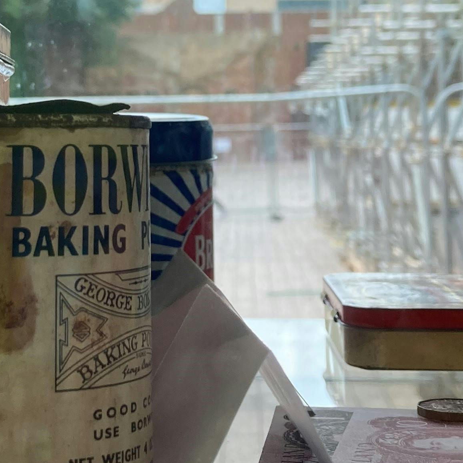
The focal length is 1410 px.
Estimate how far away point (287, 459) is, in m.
0.34
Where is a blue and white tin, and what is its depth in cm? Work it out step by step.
Location: (182, 192)
Edge pixels: (154, 281), (182, 116)
Span in pixels = sqrt((182 - 154)^2 + (281 - 116)^2) = 167 px
Real span ≈ 4.7 cm
Depth = focal length * real span / span in pixels = 1410 * 4.7 / 167 = 39.7 cm
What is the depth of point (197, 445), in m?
0.32
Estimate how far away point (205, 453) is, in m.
0.32
